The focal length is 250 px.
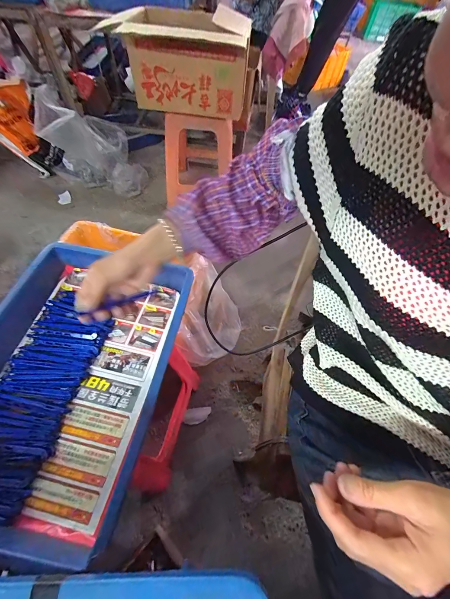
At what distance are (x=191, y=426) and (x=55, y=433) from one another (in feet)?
1.63

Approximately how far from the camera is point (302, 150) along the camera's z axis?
269 millimetres

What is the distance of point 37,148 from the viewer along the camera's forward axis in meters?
1.20

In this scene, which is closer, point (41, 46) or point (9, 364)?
point (9, 364)

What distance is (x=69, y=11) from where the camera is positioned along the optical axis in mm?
874

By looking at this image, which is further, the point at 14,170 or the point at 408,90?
the point at 14,170

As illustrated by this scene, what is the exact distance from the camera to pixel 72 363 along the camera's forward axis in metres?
0.43

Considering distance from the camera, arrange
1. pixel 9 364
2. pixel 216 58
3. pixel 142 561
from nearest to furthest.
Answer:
pixel 9 364
pixel 142 561
pixel 216 58

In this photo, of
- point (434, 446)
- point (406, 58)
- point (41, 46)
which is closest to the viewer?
point (406, 58)

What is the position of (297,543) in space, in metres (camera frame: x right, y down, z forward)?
(0.194, 0.657, 0.677)

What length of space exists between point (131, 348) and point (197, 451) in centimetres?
51.6

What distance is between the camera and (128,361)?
1.478 ft

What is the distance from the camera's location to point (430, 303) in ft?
0.65

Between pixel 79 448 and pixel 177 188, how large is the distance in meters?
1.14

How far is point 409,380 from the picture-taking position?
0.897 ft

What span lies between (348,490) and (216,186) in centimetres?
35.9

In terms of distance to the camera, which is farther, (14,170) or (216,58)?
(14,170)

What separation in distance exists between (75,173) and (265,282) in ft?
3.68

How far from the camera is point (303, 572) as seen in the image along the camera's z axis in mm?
629

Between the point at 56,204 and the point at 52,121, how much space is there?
34.5cm

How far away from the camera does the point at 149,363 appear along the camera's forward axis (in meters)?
0.45

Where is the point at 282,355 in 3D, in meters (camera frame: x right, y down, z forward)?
(0.131, 0.127, 0.573)

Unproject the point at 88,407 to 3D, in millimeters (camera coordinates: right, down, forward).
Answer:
(-219, 174, 406)
